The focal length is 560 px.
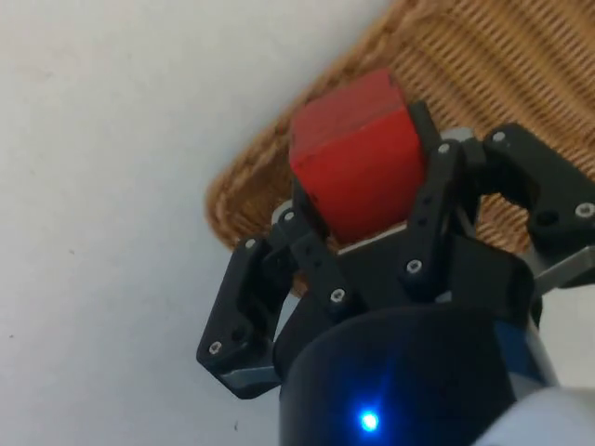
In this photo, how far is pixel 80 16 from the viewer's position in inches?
12.64

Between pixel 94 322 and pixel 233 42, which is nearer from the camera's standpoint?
pixel 233 42

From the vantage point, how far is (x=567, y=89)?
34.1 cm

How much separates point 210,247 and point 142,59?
0.474 ft

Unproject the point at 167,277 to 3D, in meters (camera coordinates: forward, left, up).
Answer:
(0.440, 0.102, -0.035)

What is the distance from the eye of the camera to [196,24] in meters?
0.325

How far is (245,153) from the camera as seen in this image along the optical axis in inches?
12.01

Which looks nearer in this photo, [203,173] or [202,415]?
[203,173]

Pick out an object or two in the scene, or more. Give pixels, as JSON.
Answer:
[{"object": "red block", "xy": [358, 153]}]

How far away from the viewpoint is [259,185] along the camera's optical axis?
1.148 feet

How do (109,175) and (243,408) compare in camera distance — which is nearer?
(109,175)

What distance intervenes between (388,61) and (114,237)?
230 mm

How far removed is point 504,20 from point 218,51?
16.3 centimetres

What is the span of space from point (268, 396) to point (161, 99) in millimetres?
299

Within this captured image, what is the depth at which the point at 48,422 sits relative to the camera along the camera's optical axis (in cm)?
54.7

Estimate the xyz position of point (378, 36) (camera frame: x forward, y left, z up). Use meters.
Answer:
(0.272, -0.038, 0.094)

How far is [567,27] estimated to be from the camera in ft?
1.044

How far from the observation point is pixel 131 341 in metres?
0.482
